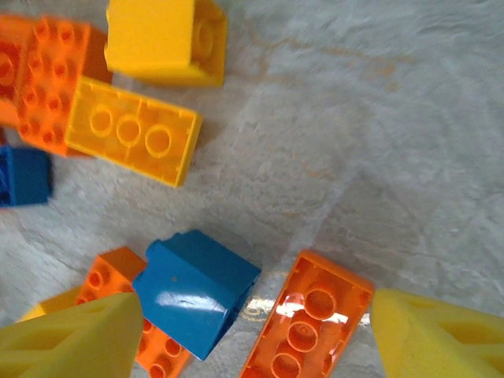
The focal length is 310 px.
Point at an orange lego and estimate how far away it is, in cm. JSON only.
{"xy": [323, 302], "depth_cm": 12.3}
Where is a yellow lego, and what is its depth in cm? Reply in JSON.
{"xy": [163, 41], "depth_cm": 11.6}
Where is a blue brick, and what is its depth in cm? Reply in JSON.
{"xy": [193, 287], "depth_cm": 11.7}
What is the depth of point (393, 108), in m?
0.121
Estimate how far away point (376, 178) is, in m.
0.125
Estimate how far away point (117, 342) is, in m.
0.080
